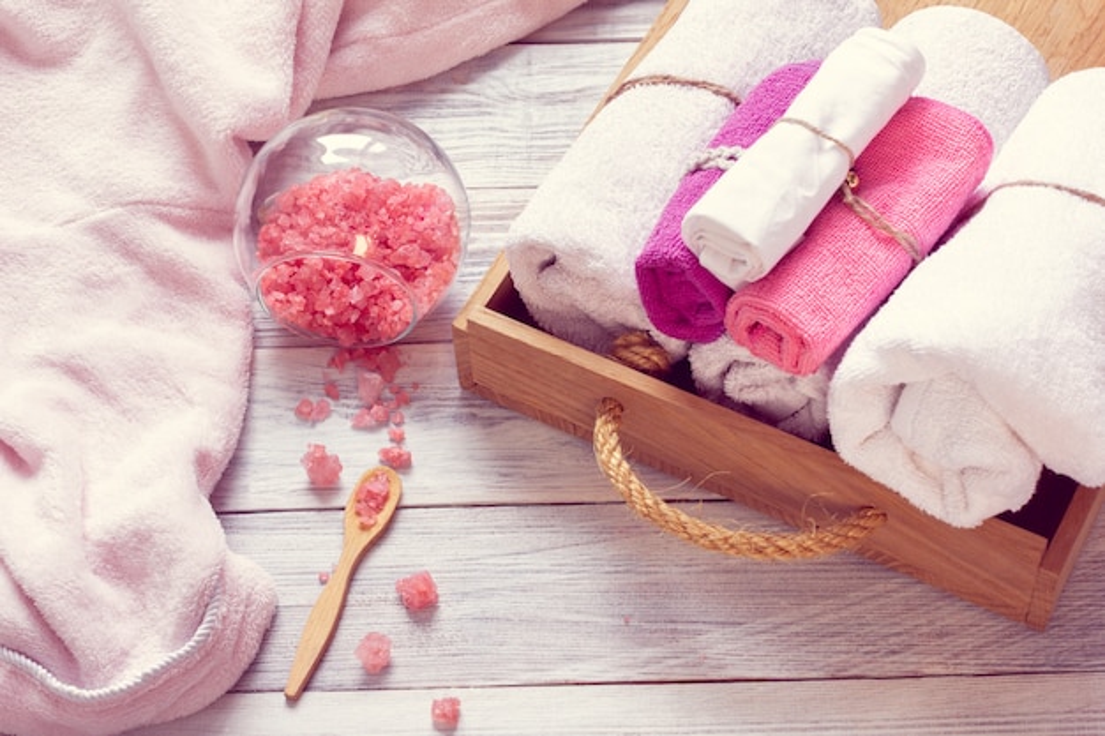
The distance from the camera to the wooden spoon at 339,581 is 1099 millimeters.
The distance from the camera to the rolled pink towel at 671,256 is 1001 millimeters.
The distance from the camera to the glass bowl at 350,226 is 1131 millimeters.
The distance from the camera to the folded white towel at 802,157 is 986 millimeters.
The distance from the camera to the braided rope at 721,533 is 1031 millimeters.
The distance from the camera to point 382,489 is 1122 millimeters.
